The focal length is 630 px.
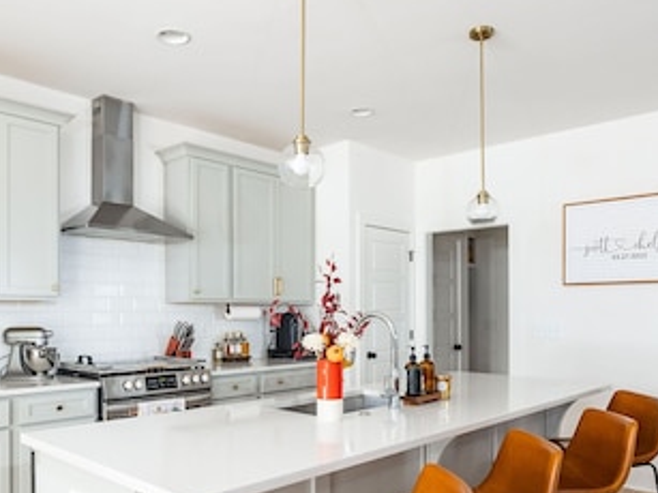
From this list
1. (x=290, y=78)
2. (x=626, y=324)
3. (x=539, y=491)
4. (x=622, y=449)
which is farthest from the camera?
(x=626, y=324)

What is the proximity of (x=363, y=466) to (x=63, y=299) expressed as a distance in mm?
2535

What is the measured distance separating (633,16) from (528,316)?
2538mm

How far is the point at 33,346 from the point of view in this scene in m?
3.54

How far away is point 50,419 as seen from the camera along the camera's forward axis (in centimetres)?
315

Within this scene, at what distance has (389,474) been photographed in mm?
2297

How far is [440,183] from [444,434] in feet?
13.1

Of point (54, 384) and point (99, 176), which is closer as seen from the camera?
point (54, 384)

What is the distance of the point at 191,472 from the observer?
4.76ft

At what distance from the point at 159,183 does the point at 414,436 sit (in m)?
3.17

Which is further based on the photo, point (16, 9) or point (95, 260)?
point (95, 260)

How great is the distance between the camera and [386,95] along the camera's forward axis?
4163mm

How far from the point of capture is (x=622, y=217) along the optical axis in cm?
464

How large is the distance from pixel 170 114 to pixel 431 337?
3.09m

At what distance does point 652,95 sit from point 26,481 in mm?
4360

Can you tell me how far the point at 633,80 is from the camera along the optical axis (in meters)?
3.96

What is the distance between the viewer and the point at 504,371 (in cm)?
650

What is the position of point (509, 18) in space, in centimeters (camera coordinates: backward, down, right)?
(-315, -106, 84)

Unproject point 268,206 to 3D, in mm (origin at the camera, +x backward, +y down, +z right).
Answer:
(-4923, -286, -472)

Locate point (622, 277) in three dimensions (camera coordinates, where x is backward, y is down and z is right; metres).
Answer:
(-4.60, 0.24, 2.11)

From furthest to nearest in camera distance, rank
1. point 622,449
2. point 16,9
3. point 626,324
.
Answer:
1. point 626,324
2. point 16,9
3. point 622,449

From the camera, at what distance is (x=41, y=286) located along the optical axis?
3524 millimetres

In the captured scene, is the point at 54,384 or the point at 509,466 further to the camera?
the point at 54,384
